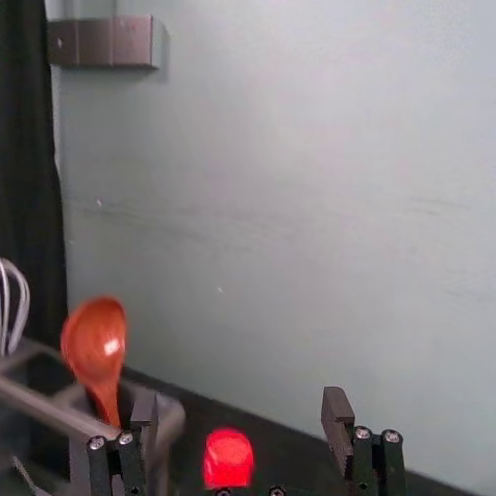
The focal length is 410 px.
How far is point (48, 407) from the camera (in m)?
0.292
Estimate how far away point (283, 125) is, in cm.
74.5
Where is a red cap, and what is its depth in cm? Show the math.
Position in the image: (228, 459)
Opposite edges: (204, 459), (253, 459)
Span in pixels = 253 − 204 = 49 px
True span ≈ 3.1 cm
Depth = focal length × true span ÷ span in pixels = 410 × 3.1 ÷ 49 = 25.9 cm
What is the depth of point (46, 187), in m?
0.961
